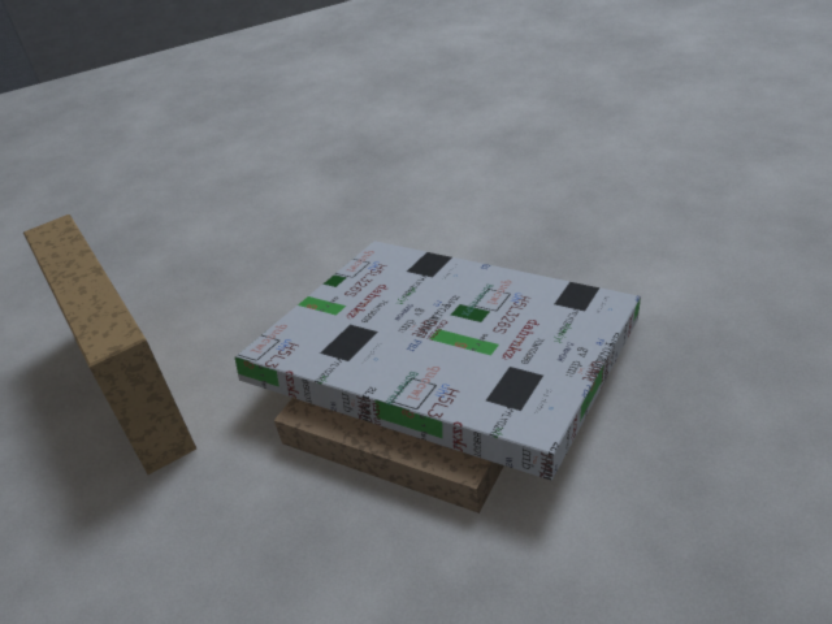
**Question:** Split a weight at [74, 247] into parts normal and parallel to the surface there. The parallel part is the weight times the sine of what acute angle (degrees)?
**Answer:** 0°

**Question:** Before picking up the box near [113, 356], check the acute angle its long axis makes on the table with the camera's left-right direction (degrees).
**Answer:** 57°

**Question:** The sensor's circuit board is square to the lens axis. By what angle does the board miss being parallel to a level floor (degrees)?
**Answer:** 50°

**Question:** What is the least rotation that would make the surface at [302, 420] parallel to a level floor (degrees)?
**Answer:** 0°

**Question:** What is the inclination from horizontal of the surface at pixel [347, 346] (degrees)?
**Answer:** 9°

